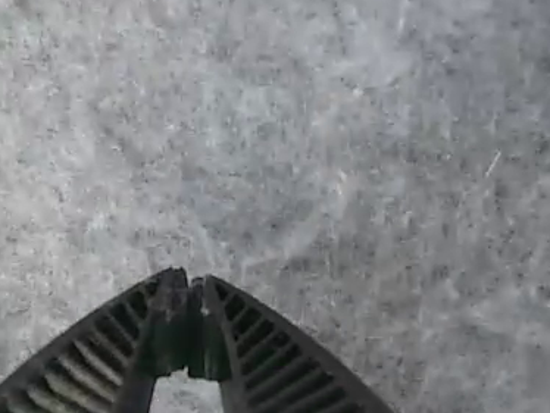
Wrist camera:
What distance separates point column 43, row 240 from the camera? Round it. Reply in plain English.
Estimated at 14 centimeters.
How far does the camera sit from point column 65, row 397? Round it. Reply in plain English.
9 centimeters.
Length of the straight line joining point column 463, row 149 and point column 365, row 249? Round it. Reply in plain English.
Close to 3 centimeters.
